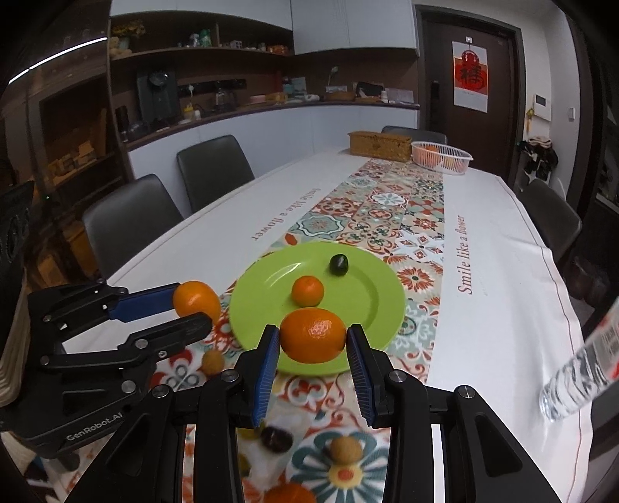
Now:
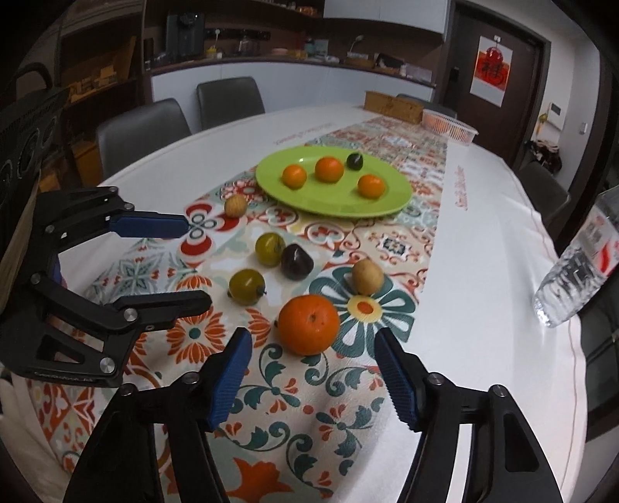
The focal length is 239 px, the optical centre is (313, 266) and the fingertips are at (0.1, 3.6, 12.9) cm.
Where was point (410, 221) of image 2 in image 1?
[403, 344]
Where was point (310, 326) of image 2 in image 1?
out of view
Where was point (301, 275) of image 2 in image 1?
[282, 452]
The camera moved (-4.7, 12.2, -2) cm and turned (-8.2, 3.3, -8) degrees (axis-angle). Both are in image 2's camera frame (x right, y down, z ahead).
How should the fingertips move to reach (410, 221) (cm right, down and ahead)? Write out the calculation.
Match in image 1: (403, 344)
Lens distortion: too large to triangulate
Estimated depth ≈ 28.2 cm
Right of the camera ≈ 12.4 cm
Down from the camera ≈ -5.8 cm
Offset = (right, down, depth) - fingertips = (12.4, -5.8, 28.2) - (0.1, 3.6, 12.9) = (12.3, -9.4, 15.3) cm
Would closing now pinch that exact spot? no
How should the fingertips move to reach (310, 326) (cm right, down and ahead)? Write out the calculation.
Match in image 1: out of view, so can't triangulate
Estimated depth ≈ 14.1 cm
Right of the camera = (x - centre x) · depth / focal length = (310 - 313) · 14.1 / 239 = -0.2 cm
Down from the camera = (y - centre y) · depth / focal length = (326 - 266) · 14.1 / 239 = 3.5 cm
Offset = (right, down, depth) - fingertips = (-0.2, 3.5, 14.1) - (0.1, 3.6, 12.9) = (-0.3, -0.1, 1.2) cm
Would closing now pinch that exact spot? maybe
